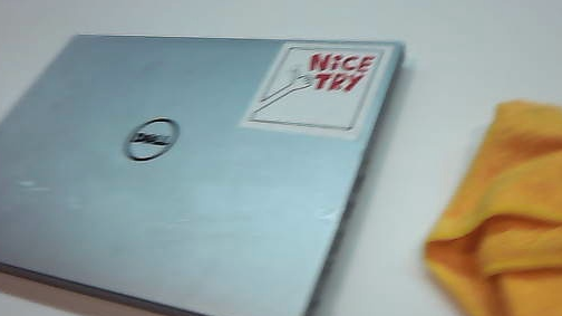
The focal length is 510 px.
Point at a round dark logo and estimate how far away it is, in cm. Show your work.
Location: (151, 140)
Edge pixels: (125, 152), (177, 126)
Size in pixels = sqrt((177 - 125)^2 + (152 - 126)^2) = 58 px
Real size ≈ 4.3 cm
Depth = focal length * real size / size in pixels = 510 * 4.3 / 58 = 37.8 cm
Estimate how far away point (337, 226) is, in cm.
29.5
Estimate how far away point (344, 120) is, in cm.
34.2
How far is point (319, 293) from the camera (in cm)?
28.1
